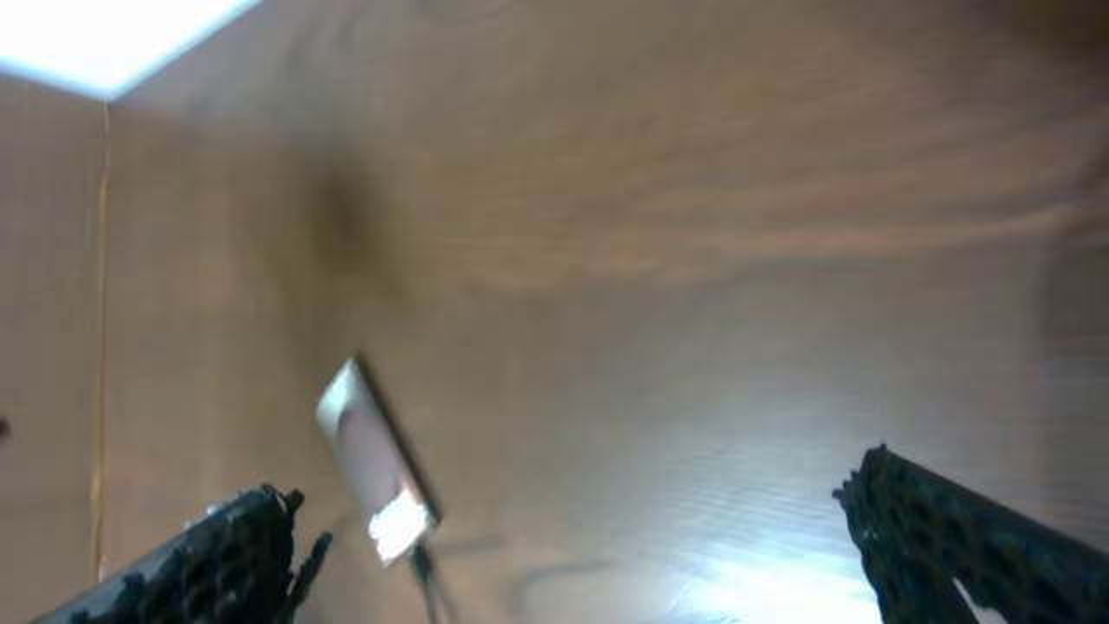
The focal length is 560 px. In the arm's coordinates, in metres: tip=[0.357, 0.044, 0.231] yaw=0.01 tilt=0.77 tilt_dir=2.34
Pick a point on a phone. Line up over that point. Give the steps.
Phone: at (375, 458)
Spot straight below the gripper: (804, 416)
Gap right in the image ≈ -0.338 m
Gap up in the image ≈ -0.053 m
Image right, in the arm's axes = (cos(yaw), sin(yaw)) = (cos(0.01), sin(0.01)) = (1.000, 0.010)
Image up, in the arm's axes = (-sin(yaw), cos(yaw)) = (-0.010, 1.000)
Move = gap right * image right + gap up * image up = -0.338 * (1.000, 0.010) + (-0.053) * (-0.010, 1.000) = (-0.337, -0.056) m
Target = tip + move = (0.357, 0.044) + (-0.337, -0.056) = (0.020, -0.012) m
Distance to move = sqrt((-0.337)^2 + (-0.056)^2) = 0.342 m
Lined up to begin with (within 0.02 m)? 0.342 >= 0.02, so no
